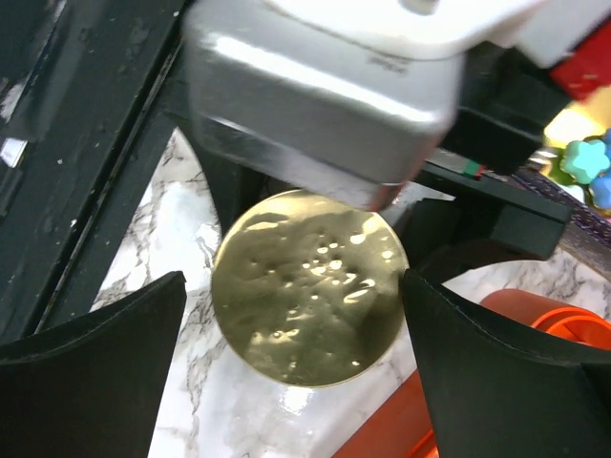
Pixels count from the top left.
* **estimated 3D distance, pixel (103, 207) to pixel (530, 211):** 9 inches
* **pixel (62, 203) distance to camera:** 9 inches
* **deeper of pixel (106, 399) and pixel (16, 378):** Pixel (106, 399)
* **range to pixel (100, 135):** 9 inches
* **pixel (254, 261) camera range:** 6 inches
